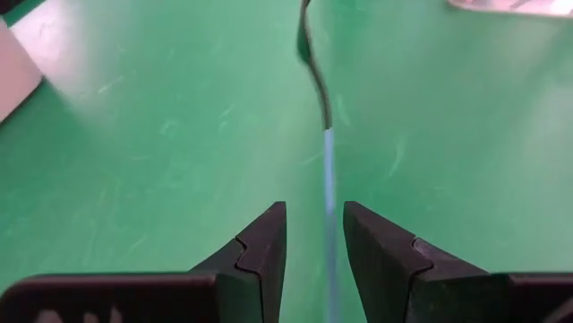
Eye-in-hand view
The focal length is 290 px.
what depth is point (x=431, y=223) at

179 millimetres.

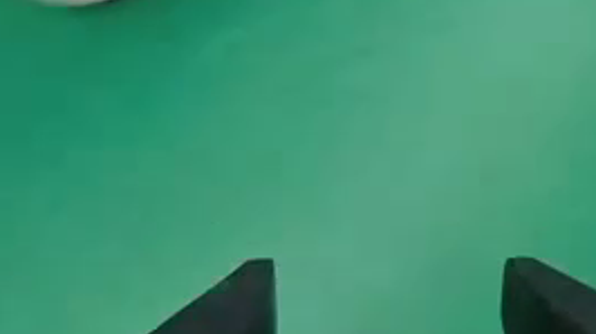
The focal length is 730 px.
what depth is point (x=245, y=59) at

237 millimetres.

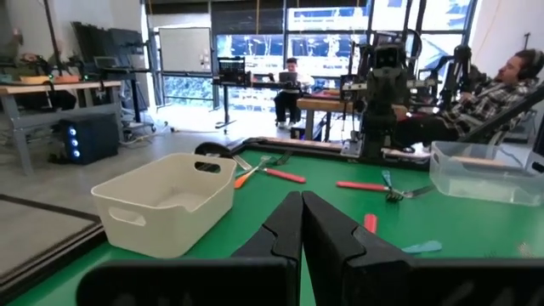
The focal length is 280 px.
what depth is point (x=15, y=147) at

2724 millimetres.

